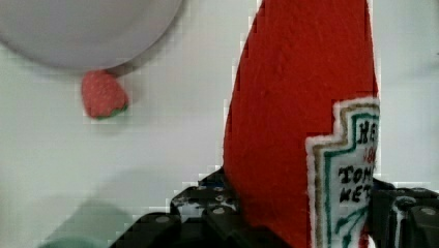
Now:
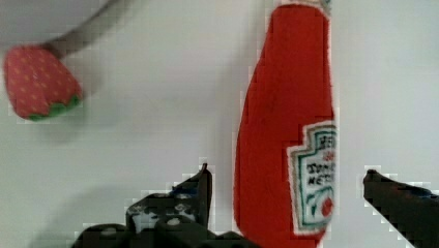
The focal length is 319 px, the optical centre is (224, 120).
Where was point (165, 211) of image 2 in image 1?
on the gripper
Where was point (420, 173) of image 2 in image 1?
hidden
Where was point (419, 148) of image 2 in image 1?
hidden
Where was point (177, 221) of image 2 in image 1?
on the gripper
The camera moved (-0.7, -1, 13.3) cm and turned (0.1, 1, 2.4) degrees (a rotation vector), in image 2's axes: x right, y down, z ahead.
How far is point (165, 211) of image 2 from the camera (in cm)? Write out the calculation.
In image 1: it moves with the camera, so can't triangulate
Depth by eye ≈ 10.8 cm
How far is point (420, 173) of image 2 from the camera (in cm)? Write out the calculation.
In image 1: hidden, so can't triangulate
Depth by eye ≈ 22.0 cm
